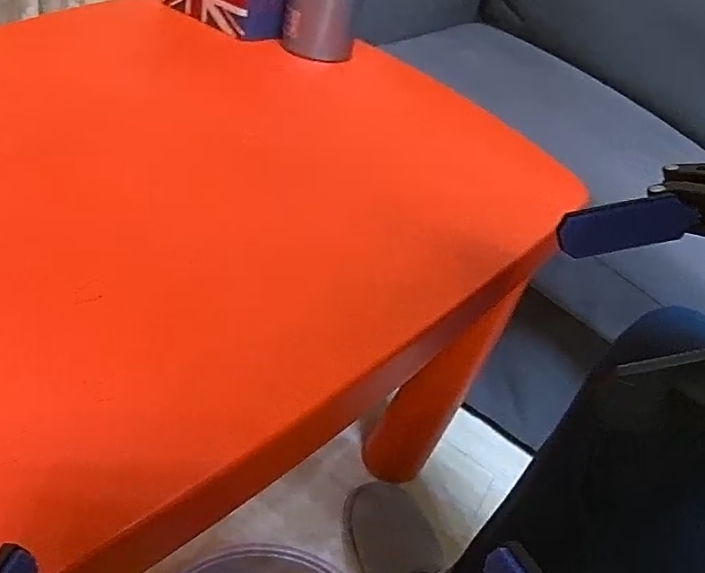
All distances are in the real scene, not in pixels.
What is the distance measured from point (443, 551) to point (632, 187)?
510 mm

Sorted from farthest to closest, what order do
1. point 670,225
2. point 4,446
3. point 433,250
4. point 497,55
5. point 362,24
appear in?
1. point 497,55
2. point 362,24
3. point 433,250
4. point 670,225
5. point 4,446

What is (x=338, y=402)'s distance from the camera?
0.227 metres

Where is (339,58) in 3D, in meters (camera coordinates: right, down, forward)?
(-0.005, -0.213, 0.484)

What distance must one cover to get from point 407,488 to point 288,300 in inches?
21.18

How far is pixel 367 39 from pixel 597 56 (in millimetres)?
491

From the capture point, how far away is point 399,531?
0.641m

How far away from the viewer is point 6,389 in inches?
7.14

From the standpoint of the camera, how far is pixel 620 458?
300mm

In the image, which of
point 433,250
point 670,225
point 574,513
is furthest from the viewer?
point 574,513

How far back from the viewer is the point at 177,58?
0.429 m

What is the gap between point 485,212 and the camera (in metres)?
0.353

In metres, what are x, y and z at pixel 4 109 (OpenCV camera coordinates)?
(-0.241, -0.142, 0.329)

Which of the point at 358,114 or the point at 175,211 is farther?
the point at 358,114

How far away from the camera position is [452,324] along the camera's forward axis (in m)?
0.290

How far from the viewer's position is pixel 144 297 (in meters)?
0.232

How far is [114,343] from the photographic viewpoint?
21.0 cm

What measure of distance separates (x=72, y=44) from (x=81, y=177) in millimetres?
241

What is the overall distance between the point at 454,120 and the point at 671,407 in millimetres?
370

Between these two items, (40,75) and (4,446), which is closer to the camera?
(4,446)

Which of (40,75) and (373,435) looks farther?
(373,435)

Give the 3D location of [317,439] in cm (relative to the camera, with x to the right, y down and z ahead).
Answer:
(-1.5, 6.6, 23.2)

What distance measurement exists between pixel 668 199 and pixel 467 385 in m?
0.419
